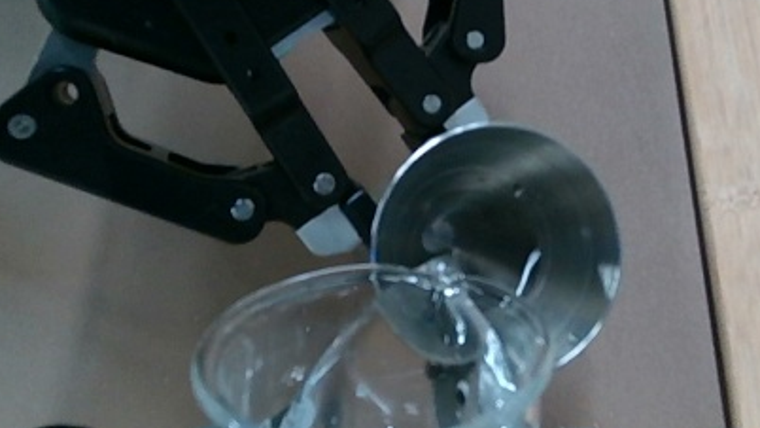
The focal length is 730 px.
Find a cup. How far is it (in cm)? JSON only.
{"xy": [371, 392], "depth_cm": 13.2}
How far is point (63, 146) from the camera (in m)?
0.15
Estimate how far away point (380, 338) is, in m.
0.14
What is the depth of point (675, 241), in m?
0.24
